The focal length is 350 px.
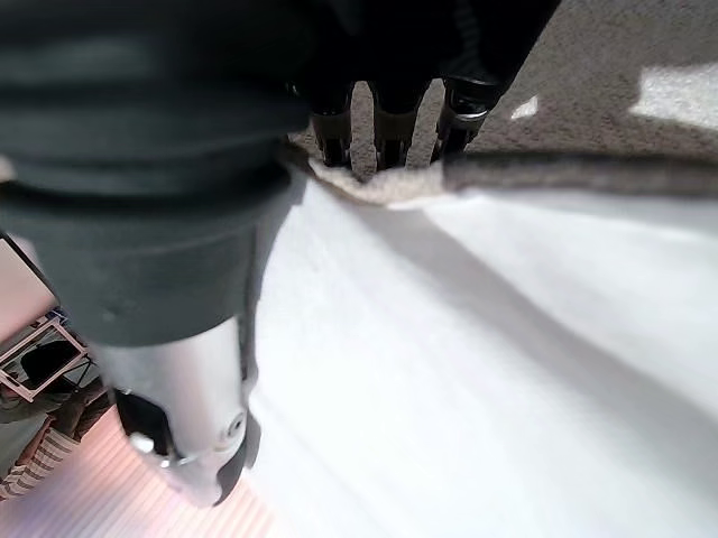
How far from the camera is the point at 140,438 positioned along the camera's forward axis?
131 millimetres

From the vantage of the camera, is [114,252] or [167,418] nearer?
[114,252]

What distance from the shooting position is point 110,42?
2.37 inches

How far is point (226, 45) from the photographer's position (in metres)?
0.068

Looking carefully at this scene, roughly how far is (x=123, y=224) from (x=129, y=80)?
0.102ft

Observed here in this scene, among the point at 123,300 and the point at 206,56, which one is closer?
the point at 206,56

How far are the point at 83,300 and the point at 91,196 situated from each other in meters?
0.033

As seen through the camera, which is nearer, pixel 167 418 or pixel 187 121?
pixel 187 121

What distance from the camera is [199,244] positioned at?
0.092 meters

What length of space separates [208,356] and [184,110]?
0.255 feet

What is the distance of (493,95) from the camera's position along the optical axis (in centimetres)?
10.3

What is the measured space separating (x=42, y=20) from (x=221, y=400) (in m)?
0.117

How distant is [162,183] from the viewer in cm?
8.0

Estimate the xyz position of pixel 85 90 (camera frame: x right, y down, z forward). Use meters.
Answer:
(-0.046, -0.035, 0.064)

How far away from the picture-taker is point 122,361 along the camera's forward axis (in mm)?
112

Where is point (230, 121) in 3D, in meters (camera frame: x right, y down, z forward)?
(-0.024, -0.035, 0.075)

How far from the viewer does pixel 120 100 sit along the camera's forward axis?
0.066 meters

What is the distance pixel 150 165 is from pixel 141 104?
13 mm

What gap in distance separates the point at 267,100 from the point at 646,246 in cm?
13.6

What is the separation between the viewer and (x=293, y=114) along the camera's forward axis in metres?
0.086

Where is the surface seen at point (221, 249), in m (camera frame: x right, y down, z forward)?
(-0.033, -0.010, 0.098)
